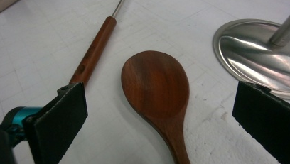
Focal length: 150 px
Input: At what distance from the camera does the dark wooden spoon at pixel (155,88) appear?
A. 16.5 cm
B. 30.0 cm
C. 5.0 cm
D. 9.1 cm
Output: A
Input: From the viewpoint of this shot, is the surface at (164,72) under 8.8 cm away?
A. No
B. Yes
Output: A
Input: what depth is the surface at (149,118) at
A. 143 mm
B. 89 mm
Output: A
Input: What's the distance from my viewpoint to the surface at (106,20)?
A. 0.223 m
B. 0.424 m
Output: A
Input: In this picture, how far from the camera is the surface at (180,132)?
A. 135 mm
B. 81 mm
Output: A
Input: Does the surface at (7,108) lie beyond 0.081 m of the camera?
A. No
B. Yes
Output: B
